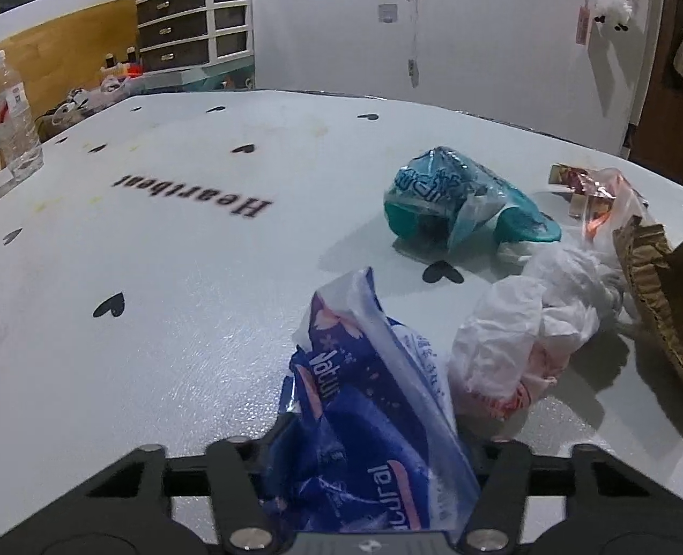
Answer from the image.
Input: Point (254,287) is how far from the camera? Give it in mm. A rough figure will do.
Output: 239 millimetres
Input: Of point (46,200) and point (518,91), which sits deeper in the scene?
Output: point (518,91)
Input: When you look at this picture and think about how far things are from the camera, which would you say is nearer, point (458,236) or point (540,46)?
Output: point (458,236)
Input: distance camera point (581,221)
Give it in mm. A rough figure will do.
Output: 292 millimetres
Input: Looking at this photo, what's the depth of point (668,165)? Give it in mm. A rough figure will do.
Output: 2160 millimetres
